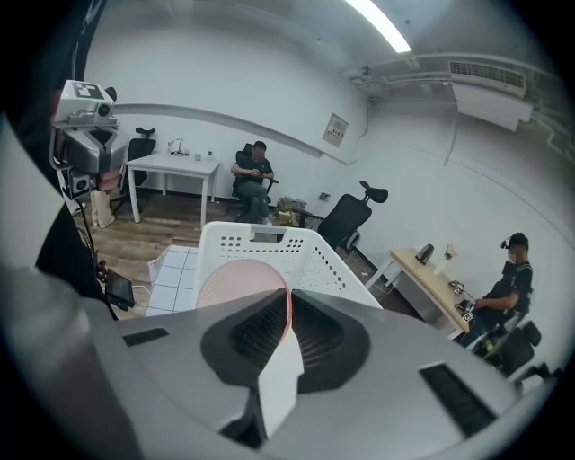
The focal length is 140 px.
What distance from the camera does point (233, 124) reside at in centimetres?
177.3

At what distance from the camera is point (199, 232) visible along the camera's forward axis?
1.582 meters

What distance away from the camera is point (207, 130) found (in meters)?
1.681

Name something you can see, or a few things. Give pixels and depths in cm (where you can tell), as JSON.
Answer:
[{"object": "basket", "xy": [269, 244], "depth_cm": 30.7}, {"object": "cup", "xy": [236, 286]}]

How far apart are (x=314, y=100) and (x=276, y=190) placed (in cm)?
186.4

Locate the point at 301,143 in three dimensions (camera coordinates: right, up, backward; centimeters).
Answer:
(20.7, 153.7, -231.7)

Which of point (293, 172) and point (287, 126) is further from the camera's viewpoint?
point (293, 172)

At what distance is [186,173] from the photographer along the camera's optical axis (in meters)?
1.217

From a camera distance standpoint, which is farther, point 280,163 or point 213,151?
point 280,163

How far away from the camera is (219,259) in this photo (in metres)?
0.262

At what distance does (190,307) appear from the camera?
25.7 cm

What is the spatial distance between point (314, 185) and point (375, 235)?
1.626 metres

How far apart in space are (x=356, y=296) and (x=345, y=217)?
42.85 inches

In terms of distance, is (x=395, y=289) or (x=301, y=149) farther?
(x=301, y=149)

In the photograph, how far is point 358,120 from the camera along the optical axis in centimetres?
229.7

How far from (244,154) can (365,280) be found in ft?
8.843

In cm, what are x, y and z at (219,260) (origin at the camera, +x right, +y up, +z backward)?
(-14.8, -7.3, -26.2)

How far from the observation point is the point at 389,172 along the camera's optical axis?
199.7cm
